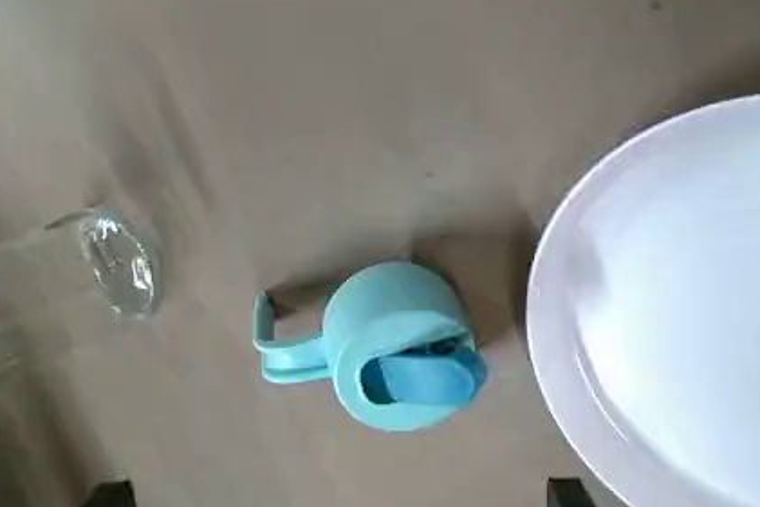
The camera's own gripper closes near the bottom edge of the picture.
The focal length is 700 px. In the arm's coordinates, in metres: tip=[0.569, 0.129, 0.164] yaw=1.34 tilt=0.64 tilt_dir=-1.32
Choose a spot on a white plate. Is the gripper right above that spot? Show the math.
White plate: at (746, 291)
Spot straight below the gripper: (574, 259)
Offset right in the image ≈ 0.061 m
Offset up in the image ≈ 0.000 m
Image right, in the arm's axes = (cos(yaw), sin(yaw)) = (cos(1.34), sin(1.34)) = (0.229, 0.973)
Image up, in the arm's axes = (-sin(yaw), cos(yaw)) = (-0.973, 0.229)
Move = offset right · image right + offset up · image up = 0.061 · (0.229, 0.973) + 0.000 · (-0.973, 0.229) = (0.014, 0.059) m
New position = tip + move = (0.569, 0.129) + (0.014, 0.059) = (0.583, 0.188) m
Length of the move = √(0.014² + 0.059²) = 0.061 m
Lined up (within 0.02 m)? 0.061 ≥ 0.02, so no
